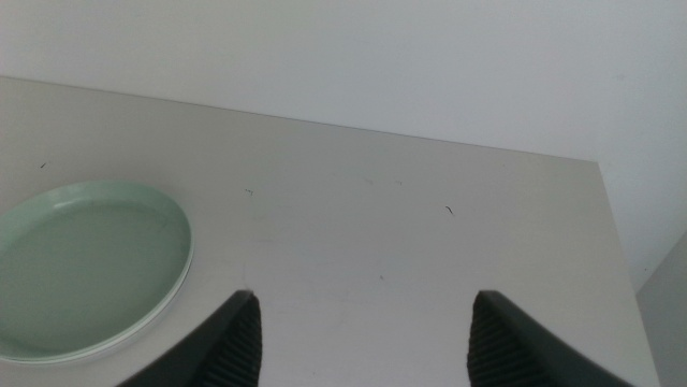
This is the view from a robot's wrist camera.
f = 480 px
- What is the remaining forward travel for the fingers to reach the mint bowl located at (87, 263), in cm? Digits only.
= 28.8
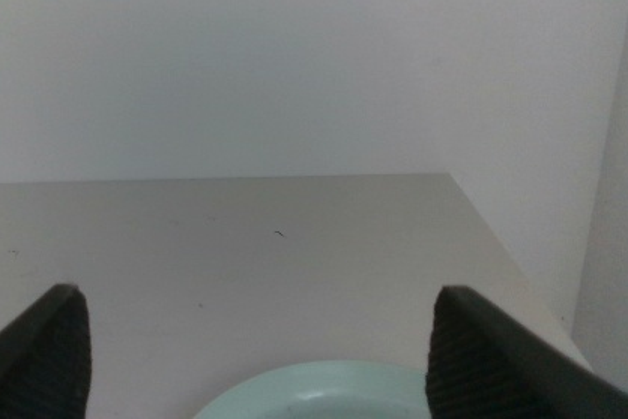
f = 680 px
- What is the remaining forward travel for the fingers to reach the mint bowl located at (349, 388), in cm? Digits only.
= 19.8
